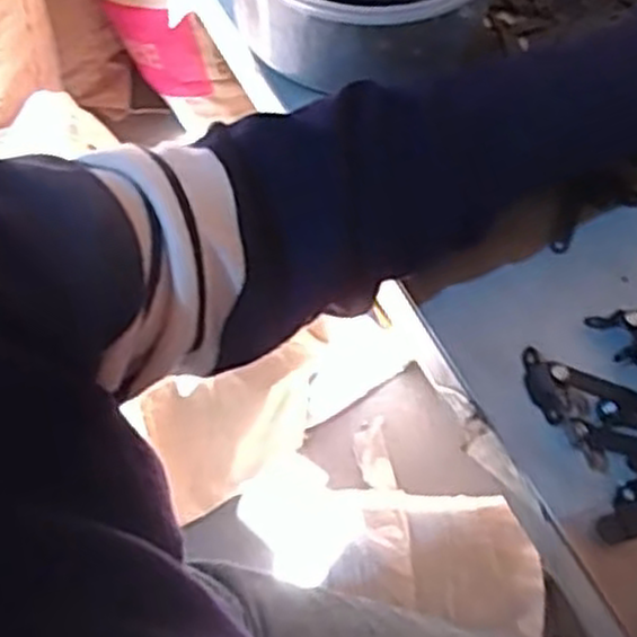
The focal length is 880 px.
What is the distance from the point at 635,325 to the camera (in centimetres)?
38.0

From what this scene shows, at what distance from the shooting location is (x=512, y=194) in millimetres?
385

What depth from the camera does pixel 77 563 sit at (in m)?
0.25

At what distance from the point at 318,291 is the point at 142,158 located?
0.10 m

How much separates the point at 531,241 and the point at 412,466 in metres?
0.83

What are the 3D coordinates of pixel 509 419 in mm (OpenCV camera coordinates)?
(81, 42, 382)

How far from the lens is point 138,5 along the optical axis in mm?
1288

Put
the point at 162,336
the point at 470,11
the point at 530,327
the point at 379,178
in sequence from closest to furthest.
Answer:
the point at 162,336 → the point at 379,178 → the point at 530,327 → the point at 470,11

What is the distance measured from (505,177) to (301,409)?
0.87 m

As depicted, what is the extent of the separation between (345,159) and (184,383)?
782 mm

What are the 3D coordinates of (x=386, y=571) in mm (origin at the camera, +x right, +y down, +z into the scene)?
(73, 269, 992)

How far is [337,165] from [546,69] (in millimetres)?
103

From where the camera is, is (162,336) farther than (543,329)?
No

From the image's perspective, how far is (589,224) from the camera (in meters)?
0.42

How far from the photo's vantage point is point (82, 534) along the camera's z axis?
25.9 cm

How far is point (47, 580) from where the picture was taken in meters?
0.24

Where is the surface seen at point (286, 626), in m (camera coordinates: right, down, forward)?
(-0.020, 0.193, 0.586)

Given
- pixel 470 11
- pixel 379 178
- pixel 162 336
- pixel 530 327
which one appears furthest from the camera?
pixel 470 11

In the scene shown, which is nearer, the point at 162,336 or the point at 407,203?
the point at 162,336

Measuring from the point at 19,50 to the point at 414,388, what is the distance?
0.72 metres

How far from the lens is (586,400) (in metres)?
0.38

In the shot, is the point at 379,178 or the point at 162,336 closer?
the point at 162,336

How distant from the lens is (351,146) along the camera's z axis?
0.35 meters
